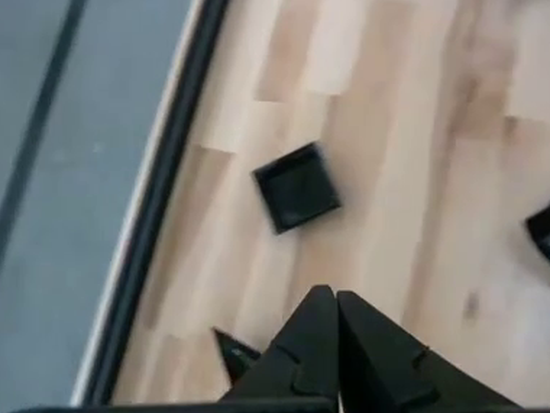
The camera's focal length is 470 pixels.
From this vantage point, how far off is pixel x=180, y=351? Tell me briefly.
I'd estimate 16.1 inches.
From this vantage point, how far off is pixel x=174, y=174? Tell me briefly.
I'd estimate 17.6 inches.
From this vantage point, how far off is pixel x=146, y=232? Tell me briefly.
I'd estimate 16.9 inches.
From this vantage point, how far off is pixel x=284, y=2? Tell me briefly.
I'd estimate 17.9 inches.
From this vantage point, how far off is pixel x=174, y=319? Tell me briefly.
I'd estimate 16.4 inches.
From this vantage point, how far off is pixel x=547, y=103? Tell me briefly.
I'd estimate 14.2 inches.
